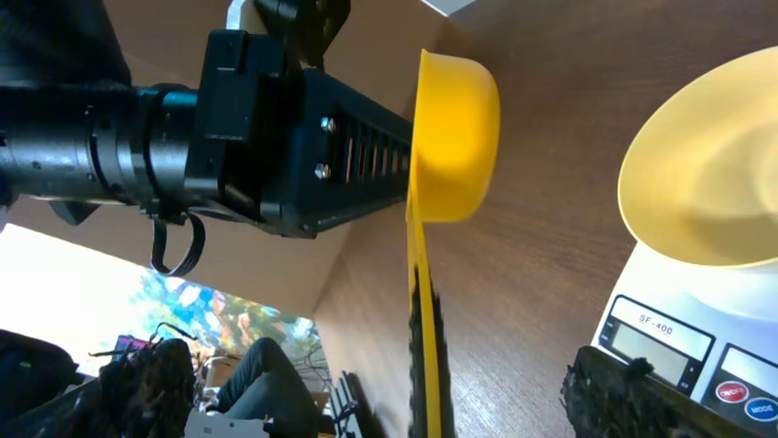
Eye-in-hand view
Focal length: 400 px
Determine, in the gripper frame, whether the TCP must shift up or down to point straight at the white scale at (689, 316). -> The gripper should go down.
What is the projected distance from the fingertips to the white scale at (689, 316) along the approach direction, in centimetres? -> 12.6 cm from the fingertips.
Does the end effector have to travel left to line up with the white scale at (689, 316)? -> No
